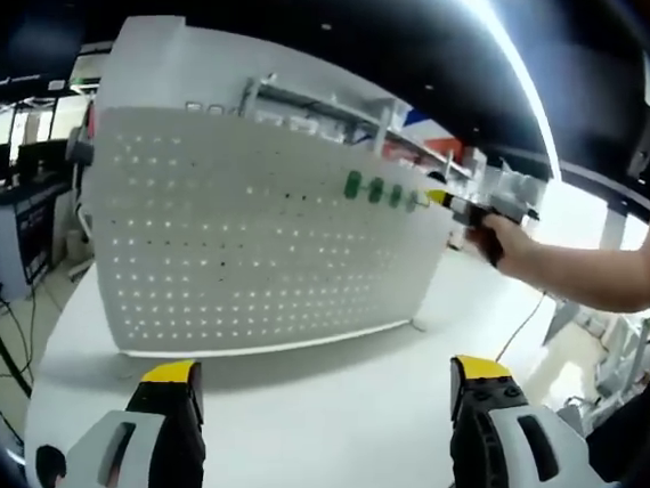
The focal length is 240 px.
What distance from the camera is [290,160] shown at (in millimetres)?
305

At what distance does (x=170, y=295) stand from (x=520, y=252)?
50.3cm

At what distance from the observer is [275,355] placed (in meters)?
0.405

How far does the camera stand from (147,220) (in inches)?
9.44

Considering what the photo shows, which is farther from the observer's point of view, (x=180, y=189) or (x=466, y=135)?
(x=466, y=135)

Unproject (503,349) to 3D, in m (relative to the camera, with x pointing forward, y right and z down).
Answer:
(0.531, 0.538, 0.313)

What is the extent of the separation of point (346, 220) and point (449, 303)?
641 millimetres

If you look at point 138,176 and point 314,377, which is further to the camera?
point 314,377

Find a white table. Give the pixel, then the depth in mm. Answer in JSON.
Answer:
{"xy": [321, 405], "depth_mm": 317}

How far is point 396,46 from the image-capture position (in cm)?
195.8

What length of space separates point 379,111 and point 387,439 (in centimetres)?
319.0

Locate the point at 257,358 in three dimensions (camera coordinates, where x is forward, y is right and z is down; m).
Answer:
(0.384, -0.120, 0.202)

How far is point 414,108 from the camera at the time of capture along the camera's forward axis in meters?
3.266

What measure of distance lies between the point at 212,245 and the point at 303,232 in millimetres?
133

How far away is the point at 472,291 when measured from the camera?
38.39 inches

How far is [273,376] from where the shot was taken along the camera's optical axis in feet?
1.159

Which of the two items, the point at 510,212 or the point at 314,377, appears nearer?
the point at 510,212

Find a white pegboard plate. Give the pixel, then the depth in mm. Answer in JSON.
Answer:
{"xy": [240, 244], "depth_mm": 315}

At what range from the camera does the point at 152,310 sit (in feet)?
0.912
